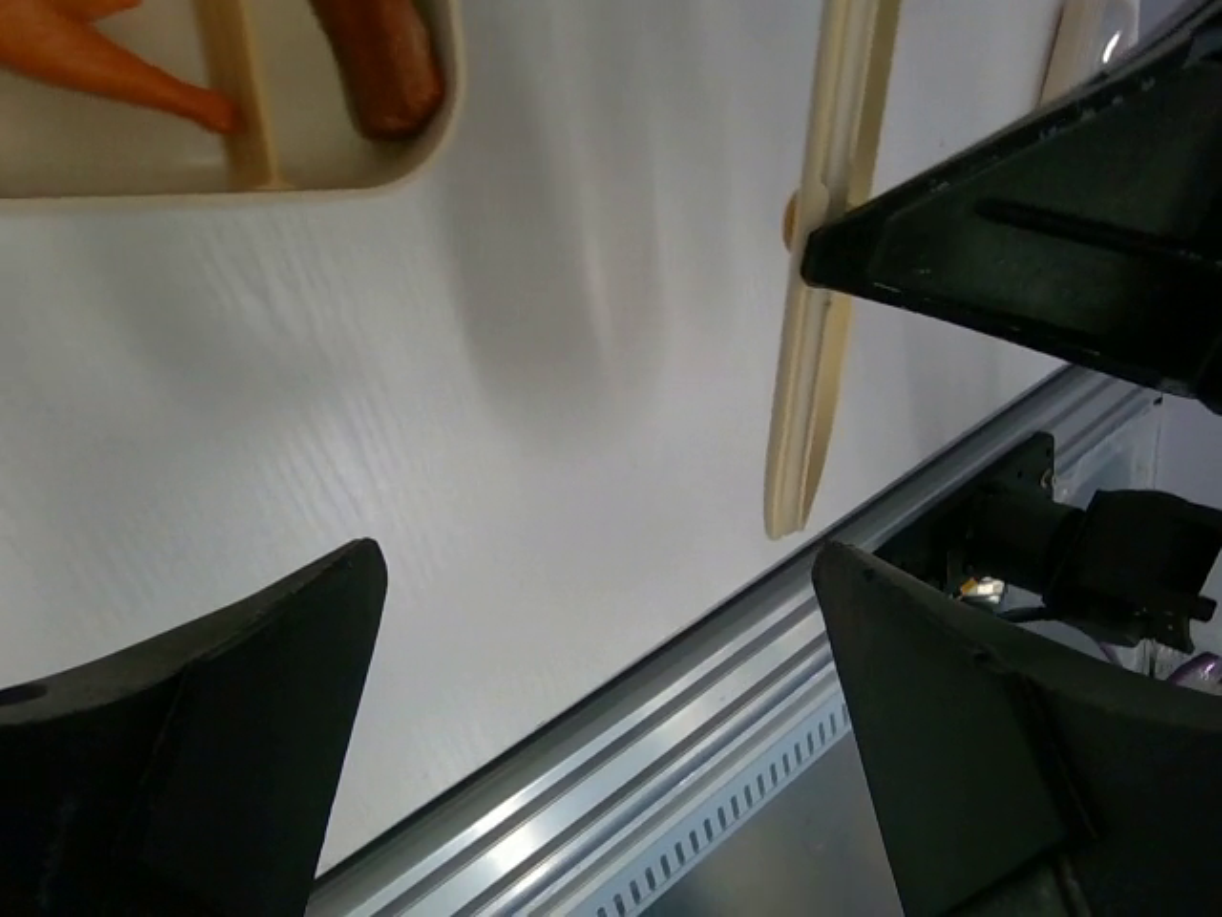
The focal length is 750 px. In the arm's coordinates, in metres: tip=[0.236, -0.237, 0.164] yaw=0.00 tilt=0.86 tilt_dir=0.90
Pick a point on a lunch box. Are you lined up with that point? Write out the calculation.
Lunch box: pixel (306, 184)
Spot straight below the gripper: (366, 438)
Error right in the picture: about -0.016 m
Error up in the picture: about 0.085 m
Picture right, in the arm's axes = (cos(yaw), sin(yaw)) = (cos(0.00), sin(0.00)) = (1.000, 0.000)
Picture up, in the arm's axes = (-sin(yaw), cos(yaw)) = (0.000, 1.000)
Move = error right * picture right + error up * picture up = -0.016 * (1.000, 0.000) + 0.085 * (0.000, 1.000) = (-0.016, 0.085) m
New position = tip + move = (0.236, -0.237) + (-0.016, 0.085) = (0.220, -0.152) m
Length of the move = sqrt((-0.016)^2 + 0.085^2) = 0.086 m
Lined up (within 0.02 m)? 0.086 >= 0.02, so no
